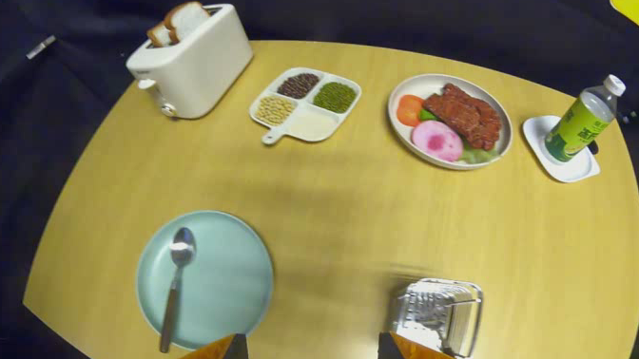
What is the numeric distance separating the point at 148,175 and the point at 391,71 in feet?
1.633

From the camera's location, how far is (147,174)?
49.2cm

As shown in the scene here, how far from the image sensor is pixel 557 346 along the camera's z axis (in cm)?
25.8

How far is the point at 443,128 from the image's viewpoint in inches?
18.00

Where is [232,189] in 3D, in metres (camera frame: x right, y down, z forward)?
(-0.130, 0.015, 0.454)

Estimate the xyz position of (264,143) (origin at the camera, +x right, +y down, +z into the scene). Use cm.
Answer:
(-8.7, -6.7, 49.5)

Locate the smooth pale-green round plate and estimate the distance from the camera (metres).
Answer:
(230, 284), 0.367 metres

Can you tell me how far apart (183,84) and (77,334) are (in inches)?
20.37

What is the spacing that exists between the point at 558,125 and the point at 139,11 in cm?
93.8

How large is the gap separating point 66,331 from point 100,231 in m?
0.226

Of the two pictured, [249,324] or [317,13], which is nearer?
[249,324]

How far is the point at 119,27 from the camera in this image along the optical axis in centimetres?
61.8

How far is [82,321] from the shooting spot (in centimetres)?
35.1

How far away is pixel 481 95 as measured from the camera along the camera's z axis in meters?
0.484

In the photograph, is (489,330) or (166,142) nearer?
(489,330)

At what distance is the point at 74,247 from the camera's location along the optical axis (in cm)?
43.1

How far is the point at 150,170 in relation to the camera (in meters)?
0.496

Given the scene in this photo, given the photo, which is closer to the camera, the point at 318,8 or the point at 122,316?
the point at 122,316
